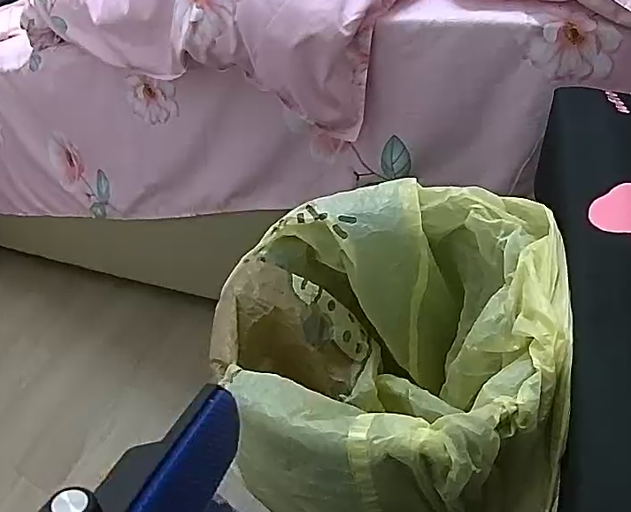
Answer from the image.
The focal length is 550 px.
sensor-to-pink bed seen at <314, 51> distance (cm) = 58
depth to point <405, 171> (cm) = 69
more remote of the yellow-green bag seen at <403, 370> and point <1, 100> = point <1, 100>
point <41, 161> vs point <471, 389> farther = point <41, 161>
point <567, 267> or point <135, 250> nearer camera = point <567, 267>
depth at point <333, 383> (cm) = 38
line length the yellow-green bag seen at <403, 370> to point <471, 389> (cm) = 8
